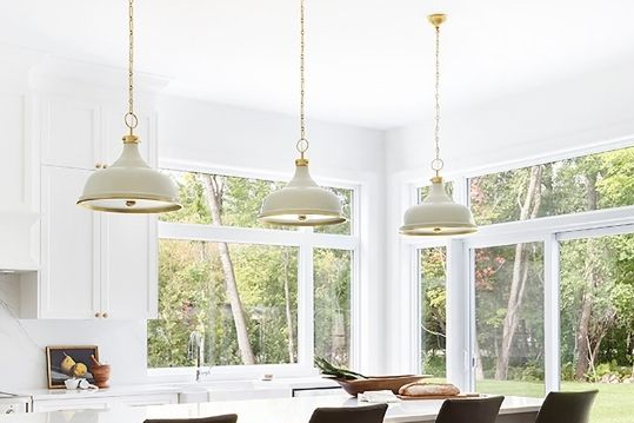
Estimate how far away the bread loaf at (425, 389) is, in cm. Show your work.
Edge pixels: (398, 391), (460, 390)
Real size ~ 32.6 cm
Size in the image = sqrt((460 - 398)**2 + (391 - 390)**2) = 62 px
Focal length ~ 900 px
Distance from the camera = focal length * real size / size in the image = 900 * 32.6 / 62 = 473.2 cm
